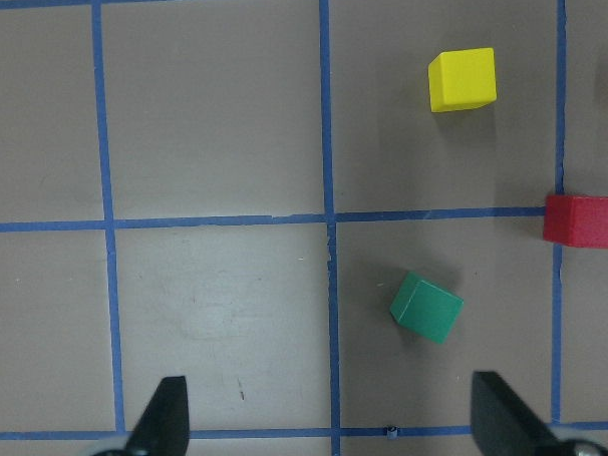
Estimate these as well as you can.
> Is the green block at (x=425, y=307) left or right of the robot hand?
right
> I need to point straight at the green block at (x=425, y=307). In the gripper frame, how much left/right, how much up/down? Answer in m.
right by 0.117 metres, down by 0.063 metres
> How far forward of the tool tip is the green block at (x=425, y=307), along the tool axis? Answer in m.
~0.287 metres
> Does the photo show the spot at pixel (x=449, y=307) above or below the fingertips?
above
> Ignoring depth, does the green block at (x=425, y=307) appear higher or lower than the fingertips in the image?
higher
